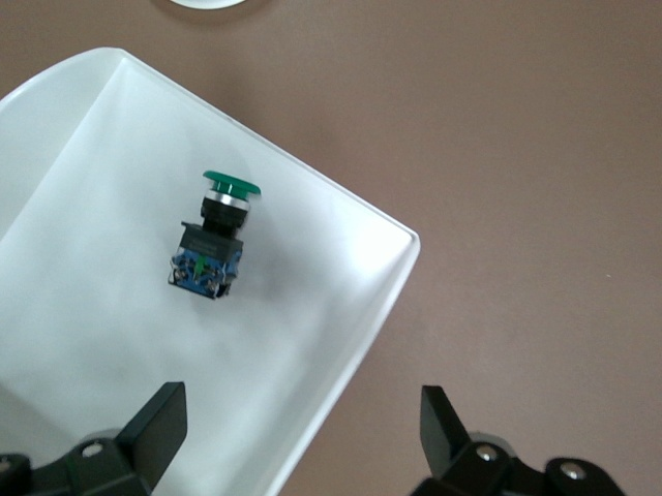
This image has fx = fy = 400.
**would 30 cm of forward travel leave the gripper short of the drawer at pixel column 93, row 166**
No

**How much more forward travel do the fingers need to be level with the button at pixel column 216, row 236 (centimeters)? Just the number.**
10.1

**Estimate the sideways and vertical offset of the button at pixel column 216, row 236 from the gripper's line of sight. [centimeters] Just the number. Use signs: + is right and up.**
-6.3, +5.7

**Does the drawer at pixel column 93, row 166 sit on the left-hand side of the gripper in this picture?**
Yes

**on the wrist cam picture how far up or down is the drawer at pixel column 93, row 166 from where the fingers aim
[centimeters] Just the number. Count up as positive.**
+10.5

